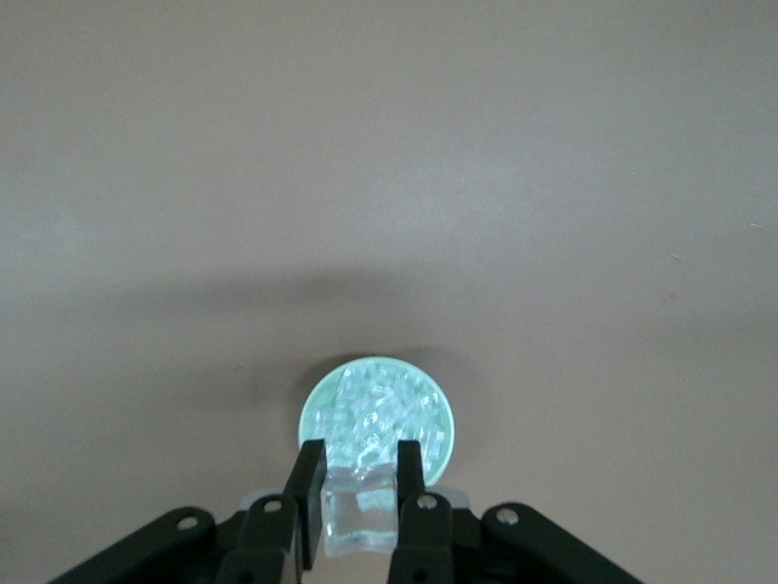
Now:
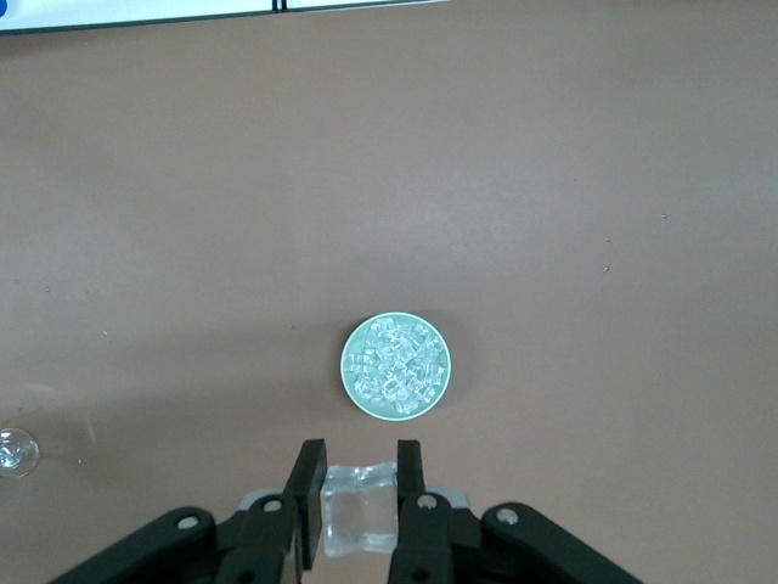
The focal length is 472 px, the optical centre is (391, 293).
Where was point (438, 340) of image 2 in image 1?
[436, 394]
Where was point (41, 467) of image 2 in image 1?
out of view
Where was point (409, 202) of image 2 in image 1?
[401, 197]
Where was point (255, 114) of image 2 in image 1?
[185, 66]
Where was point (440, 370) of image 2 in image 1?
[439, 435]
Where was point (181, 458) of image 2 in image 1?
[87, 535]
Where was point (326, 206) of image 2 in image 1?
[285, 200]
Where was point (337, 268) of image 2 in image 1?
[299, 287]
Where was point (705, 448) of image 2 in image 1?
out of view
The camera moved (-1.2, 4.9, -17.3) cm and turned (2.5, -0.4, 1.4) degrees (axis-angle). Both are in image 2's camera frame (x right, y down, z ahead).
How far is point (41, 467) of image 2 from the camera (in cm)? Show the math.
In image 1: out of view, so can't triangulate
Estimated depth ≈ 63.1 cm
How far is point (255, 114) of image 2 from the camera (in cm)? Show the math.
In image 1: (185, 66)
Lens distortion: small
Without the rotation = (185, 66) rotated by (-2.5, 0.4, -1.4) degrees = (188, 96)
Disparity in x = 188 - 255 = -67 px
Pixels from centre = 188 - 391 = -203 px
Depth = (focal length × move right - pixels from centre × move ahead) / disparity = (472 × (-1.2) - (-203) × (-17.3)) / (-67) = (-566.4 - 3511.9) / (-67) = -4078.3 / (-67) = 60.9 cm
